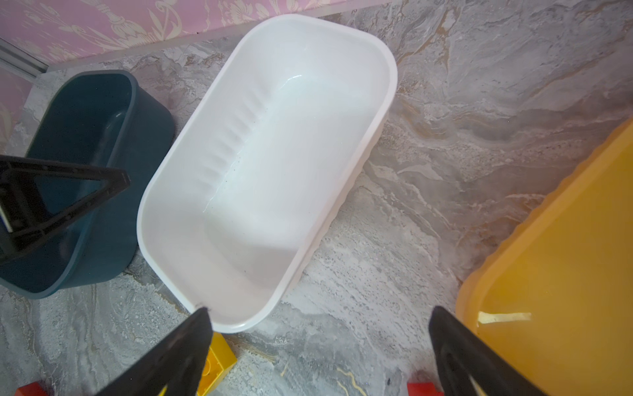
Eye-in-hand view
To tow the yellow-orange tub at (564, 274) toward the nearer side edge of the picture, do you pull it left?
No.
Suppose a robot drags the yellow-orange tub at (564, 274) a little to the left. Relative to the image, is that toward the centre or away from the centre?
Toward the centre.
